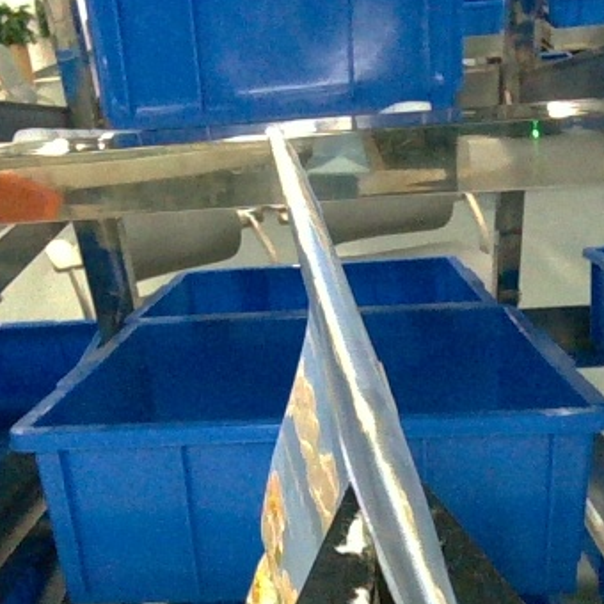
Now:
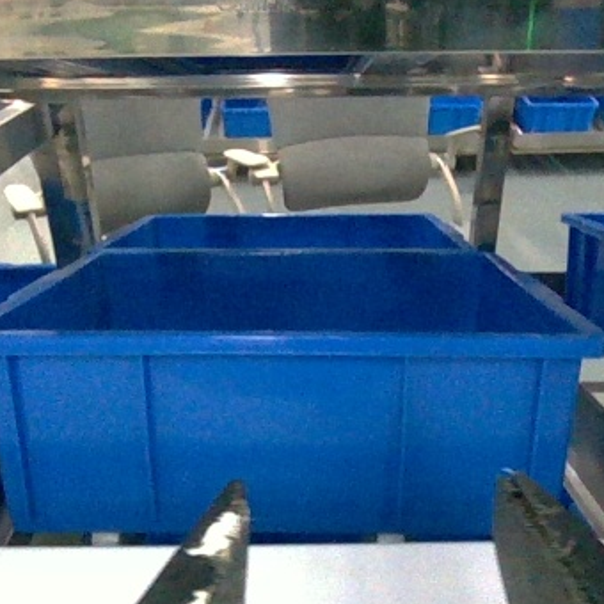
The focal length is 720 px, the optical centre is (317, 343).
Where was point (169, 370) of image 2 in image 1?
[205, 458]
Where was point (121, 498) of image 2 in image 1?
[167, 572]
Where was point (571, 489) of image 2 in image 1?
[597, 538]
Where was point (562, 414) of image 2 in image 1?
[574, 486]
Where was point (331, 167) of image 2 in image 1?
[356, 203]
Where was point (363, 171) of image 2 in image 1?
[388, 204]
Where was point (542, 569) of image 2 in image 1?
on the gripper
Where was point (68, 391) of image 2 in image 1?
[114, 479]
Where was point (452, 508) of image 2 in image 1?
hidden
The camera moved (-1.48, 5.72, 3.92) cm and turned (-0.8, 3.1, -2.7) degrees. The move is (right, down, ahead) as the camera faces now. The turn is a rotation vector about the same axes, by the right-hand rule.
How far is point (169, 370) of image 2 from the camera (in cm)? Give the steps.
Same point in image 1: (205, 458)
Lens distortion: small
With the camera's turn undone = (205, 458) rotated by (0.8, -3.1, 2.7) degrees = (160, 442)
Parallax in y = 442 − 370 = 72 px
Pixels from centre = 442 − 343 = 99 px
Depth = (focal length × move down − pixels from centre × move ahead) ÷ parallax = (720 × 5.72 − 99 × 3.92) ÷ 72 = (4118.4 − 388.08) ÷ 72 = 3730.32 ÷ 72 = 51.8 cm
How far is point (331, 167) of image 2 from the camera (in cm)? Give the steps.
Same point in image 1: (356, 203)
Lens distortion: small
With the camera's turn undone = (356, 203) rotated by (0.8, -3.1, 2.7) degrees = (324, 194)
Parallax in y = 194 − 167 = 27 px
Pixels from centre = 194 − 343 = -149 px
Depth = (focal length × move down − pixels from centre × move ahead) ÷ parallax = (720 × 5.72 − (-149) × 3.92) ÷ 27 = (4118.4 − (-584.08)) ÷ 27 = 4702.48 ÷ 27 = 174.2 cm
